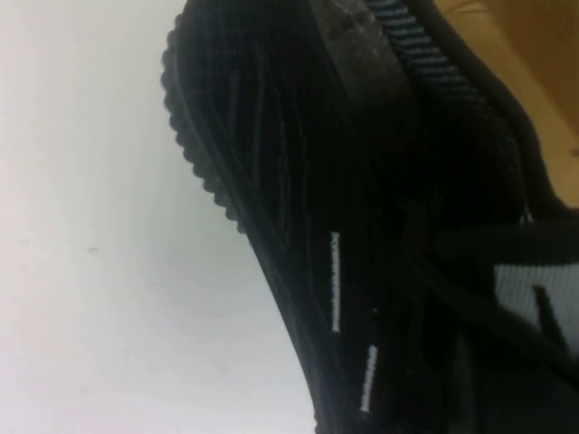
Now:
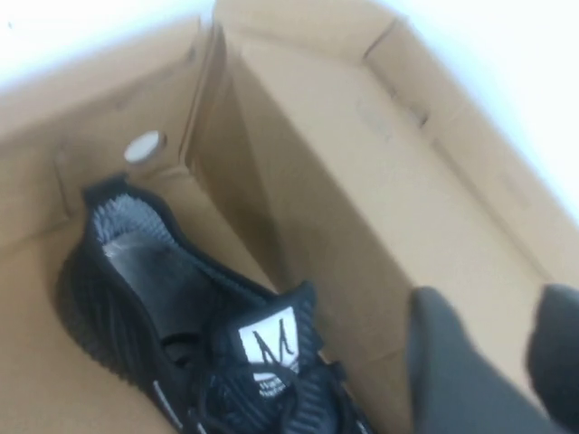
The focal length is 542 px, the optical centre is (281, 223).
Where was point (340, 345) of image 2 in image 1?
out of view
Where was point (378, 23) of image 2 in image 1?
out of view
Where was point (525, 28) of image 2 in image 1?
out of view
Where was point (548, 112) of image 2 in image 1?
out of view
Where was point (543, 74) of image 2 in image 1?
out of view
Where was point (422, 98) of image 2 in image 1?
out of view
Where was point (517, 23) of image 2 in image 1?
out of view
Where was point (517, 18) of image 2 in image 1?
out of view
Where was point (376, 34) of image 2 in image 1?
out of view
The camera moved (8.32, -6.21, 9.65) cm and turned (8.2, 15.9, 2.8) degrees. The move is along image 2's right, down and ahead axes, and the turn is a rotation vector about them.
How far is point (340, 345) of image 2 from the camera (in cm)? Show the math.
Match in image 1: out of view, so can't triangulate
Depth ≈ 33.5 cm
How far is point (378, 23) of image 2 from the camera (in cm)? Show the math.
Match in image 1: out of view, so can't triangulate
Depth ≈ 41.1 cm
